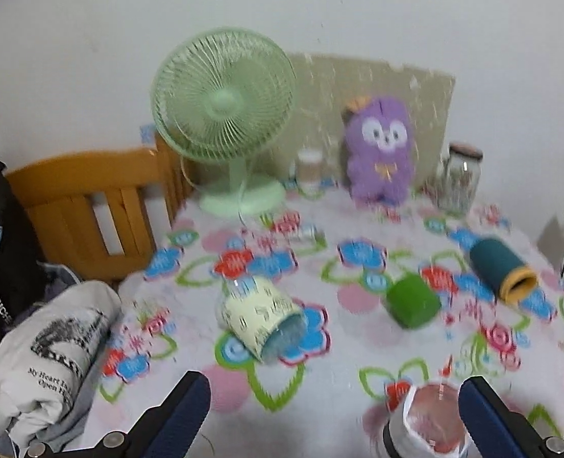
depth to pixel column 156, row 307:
37.4 cm
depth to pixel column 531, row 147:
61.3 cm
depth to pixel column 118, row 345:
32.0 cm
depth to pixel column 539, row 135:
59.2 cm
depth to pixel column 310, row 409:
25.3 cm
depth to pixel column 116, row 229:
73.8 cm
